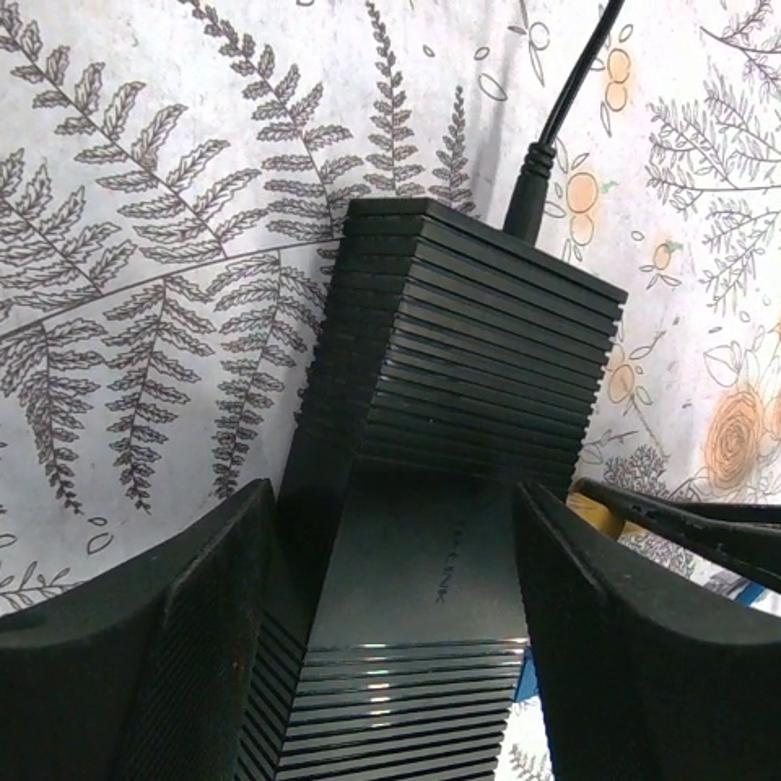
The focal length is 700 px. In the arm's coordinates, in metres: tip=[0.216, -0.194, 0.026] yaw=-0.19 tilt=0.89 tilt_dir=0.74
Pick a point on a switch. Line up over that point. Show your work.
Switch: at (453, 365)
Where the gripper would land: (395, 485)
Offset right in the picture ≈ 0.008 m
Offset up in the picture ≈ 0.026 m
Picture right, in the arm's axes = (cos(yaw), sin(yaw)) = (cos(-0.19), sin(-0.19)) = (0.982, -0.189)
Picture up, in the arm's axes = (-sin(yaw), cos(yaw)) = (0.189, 0.982)
Move = offset right × picture right + offset up × picture up = 0.008 × (0.982, -0.189) + 0.026 × (0.189, 0.982) = (0.013, 0.024) m
Goal = tip + move = (0.216, -0.194) + (0.013, 0.024) = (0.229, -0.170) m
Length of the move = √(0.013² + 0.024²) = 0.027 m
Lined up already (within 0.02 m)? 0.027 ≥ 0.02, so no
